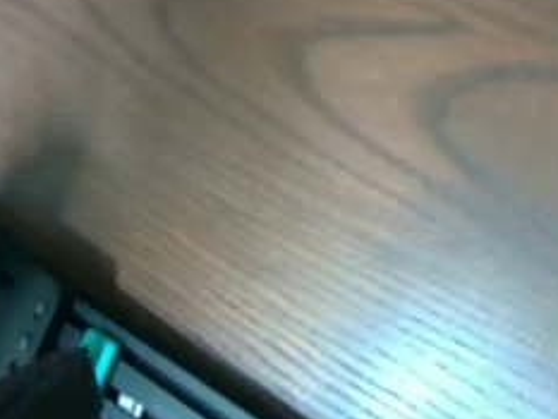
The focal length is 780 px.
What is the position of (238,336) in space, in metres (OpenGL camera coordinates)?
(-0.017, -0.063, -0.414)

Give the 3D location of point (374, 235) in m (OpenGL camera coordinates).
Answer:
(0.047, -0.013, -0.377)

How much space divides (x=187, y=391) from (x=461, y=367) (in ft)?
0.45

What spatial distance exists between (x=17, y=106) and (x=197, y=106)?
0.15m

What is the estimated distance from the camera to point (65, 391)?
0.10m

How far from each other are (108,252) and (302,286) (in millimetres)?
133

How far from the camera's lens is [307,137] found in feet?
1.34

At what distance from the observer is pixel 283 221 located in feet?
1.34

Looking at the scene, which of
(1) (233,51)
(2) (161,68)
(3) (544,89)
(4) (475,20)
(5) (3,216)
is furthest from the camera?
(5) (3,216)

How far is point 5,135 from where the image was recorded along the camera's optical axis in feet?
1.80

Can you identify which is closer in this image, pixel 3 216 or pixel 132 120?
pixel 132 120

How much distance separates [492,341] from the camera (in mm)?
334

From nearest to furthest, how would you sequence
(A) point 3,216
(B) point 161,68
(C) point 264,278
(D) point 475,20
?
(D) point 475,20, (C) point 264,278, (B) point 161,68, (A) point 3,216

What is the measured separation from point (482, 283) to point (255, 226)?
0.428 ft

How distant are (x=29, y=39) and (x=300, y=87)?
0.743ft

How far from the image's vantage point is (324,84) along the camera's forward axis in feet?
1.34

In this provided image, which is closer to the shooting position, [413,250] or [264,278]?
[413,250]

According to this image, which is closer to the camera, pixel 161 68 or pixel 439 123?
pixel 439 123

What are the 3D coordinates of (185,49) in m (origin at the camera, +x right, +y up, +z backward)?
(-0.052, 0.094, -0.472)

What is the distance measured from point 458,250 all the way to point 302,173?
97 millimetres

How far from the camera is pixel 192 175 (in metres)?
0.45

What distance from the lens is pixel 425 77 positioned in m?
0.37

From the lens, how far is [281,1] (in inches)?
17.16
